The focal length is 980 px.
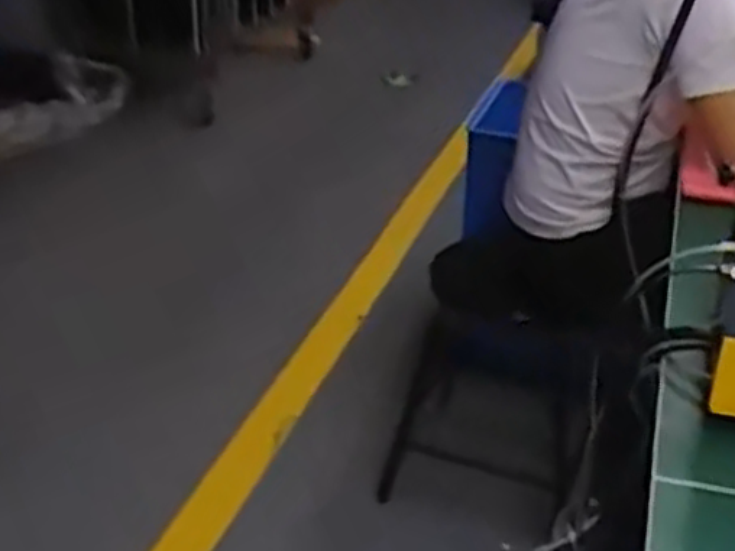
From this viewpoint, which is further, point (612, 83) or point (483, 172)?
point (483, 172)

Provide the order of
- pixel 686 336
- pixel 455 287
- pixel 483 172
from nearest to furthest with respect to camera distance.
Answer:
pixel 686 336 < pixel 455 287 < pixel 483 172

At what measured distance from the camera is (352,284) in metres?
2.425

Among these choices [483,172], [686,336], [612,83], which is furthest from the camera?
[483,172]

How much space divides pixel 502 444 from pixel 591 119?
25.27 inches

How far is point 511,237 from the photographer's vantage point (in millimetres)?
1500

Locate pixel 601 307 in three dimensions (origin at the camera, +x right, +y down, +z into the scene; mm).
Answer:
(368, 50, 1519)

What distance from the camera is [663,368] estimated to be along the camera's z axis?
2.883ft

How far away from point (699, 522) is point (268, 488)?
3.793 ft

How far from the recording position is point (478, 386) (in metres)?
1.688

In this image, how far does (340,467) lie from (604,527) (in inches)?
27.38

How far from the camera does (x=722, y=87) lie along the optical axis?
117.4cm

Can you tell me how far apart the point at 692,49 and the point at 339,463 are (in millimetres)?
978

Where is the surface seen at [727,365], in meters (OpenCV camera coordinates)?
(0.289, 0.071, 0.762)

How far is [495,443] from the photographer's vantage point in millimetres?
1723

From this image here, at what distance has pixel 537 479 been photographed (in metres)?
1.728

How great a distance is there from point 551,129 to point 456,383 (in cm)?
53.0

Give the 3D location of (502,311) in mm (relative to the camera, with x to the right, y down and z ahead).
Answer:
(222, 59, 1586)

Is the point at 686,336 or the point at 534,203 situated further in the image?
the point at 534,203

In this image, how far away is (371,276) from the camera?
8.124 feet

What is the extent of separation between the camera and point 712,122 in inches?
48.00

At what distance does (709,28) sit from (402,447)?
899 millimetres
